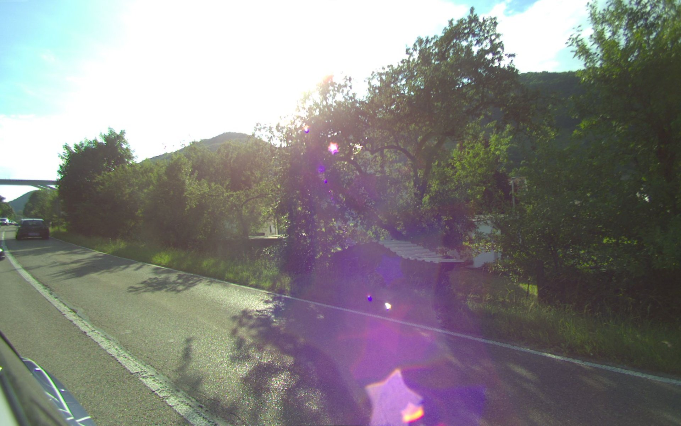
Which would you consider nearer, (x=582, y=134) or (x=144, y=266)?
(x=582, y=134)

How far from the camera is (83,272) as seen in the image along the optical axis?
973 cm

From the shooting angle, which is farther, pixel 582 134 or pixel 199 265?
pixel 199 265

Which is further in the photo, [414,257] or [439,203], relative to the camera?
[439,203]

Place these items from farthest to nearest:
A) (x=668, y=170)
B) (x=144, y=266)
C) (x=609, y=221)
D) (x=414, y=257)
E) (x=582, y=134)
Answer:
(x=144, y=266) → (x=414, y=257) → (x=582, y=134) → (x=609, y=221) → (x=668, y=170)

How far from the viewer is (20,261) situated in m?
12.9

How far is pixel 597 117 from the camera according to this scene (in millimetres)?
5379

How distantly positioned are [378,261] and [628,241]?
5.29 meters

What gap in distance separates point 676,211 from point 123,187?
87.8 ft

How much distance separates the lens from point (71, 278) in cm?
882

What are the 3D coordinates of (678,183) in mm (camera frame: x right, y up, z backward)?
(4333, 343, -4463)

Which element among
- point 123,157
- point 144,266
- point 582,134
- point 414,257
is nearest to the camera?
point 582,134

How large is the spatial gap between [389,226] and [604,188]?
6539 millimetres

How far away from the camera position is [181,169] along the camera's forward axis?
18.7 meters

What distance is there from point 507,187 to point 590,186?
29.8 m

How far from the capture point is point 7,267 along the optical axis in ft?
36.5

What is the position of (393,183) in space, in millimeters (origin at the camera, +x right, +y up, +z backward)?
(1512, 709, -9168)

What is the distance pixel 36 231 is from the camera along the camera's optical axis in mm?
23384

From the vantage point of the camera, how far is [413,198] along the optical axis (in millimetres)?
10687

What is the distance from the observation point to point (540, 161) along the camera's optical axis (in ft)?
21.6

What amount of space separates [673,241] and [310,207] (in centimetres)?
693

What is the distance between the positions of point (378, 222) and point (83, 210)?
78.7 feet

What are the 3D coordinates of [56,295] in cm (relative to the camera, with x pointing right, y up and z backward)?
(-537, -157, -683)
